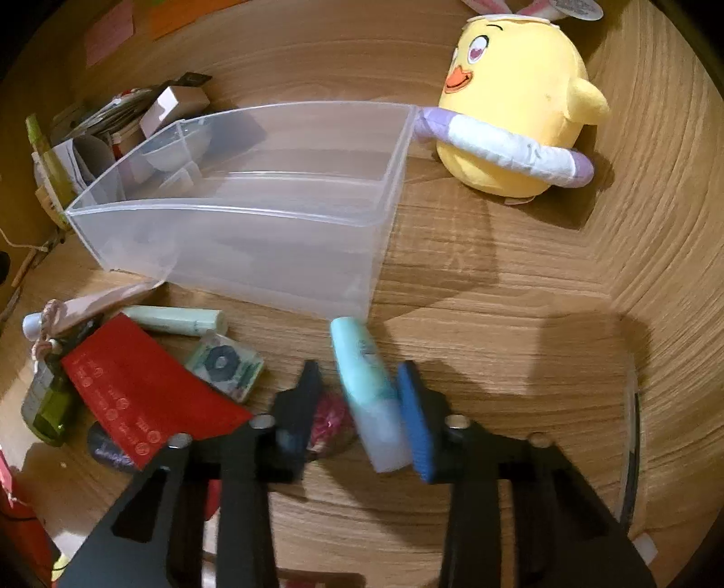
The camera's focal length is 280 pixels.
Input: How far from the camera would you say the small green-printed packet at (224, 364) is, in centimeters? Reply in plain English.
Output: 12.0 centimetres or so.
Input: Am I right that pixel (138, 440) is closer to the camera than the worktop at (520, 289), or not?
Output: Yes.
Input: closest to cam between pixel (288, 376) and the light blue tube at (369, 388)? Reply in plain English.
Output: The light blue tube at (369, 388), it seems.
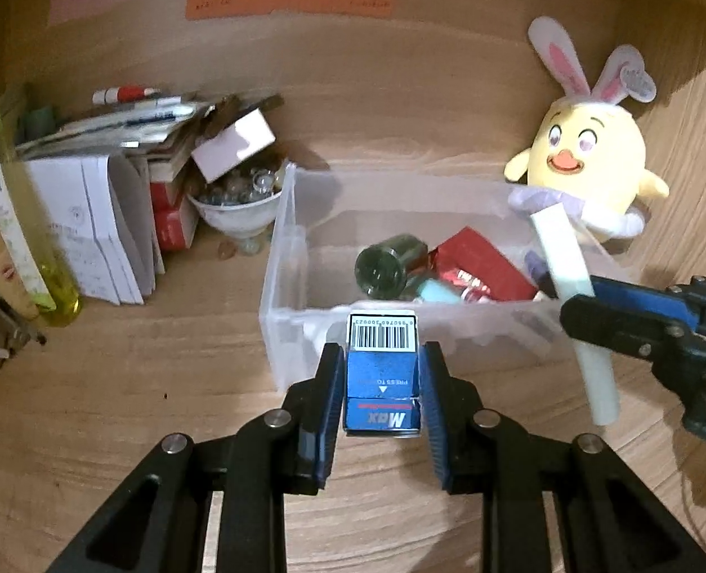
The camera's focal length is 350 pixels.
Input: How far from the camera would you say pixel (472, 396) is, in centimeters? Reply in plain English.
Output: 8.8 centimetres or so.
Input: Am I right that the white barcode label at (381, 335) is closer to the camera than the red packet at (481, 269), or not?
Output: Yes.
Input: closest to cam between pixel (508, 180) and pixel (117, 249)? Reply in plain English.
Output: Pixel (117, 249), it seems.
